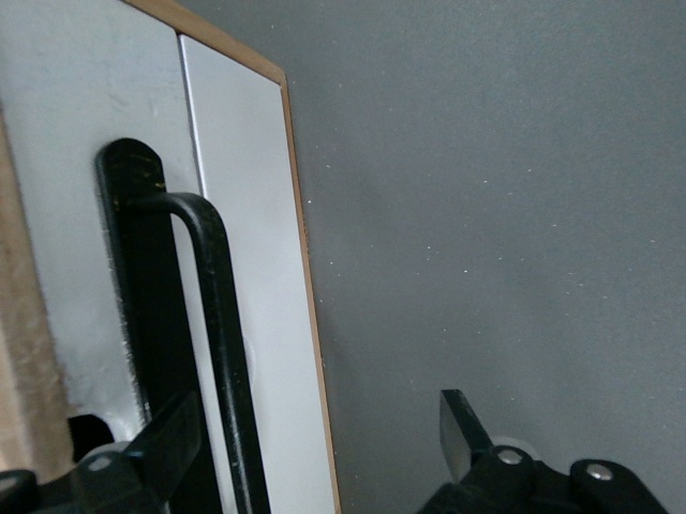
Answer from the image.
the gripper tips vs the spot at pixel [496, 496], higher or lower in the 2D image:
higher
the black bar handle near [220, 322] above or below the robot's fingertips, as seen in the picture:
above
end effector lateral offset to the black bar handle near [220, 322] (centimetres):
left 3.4
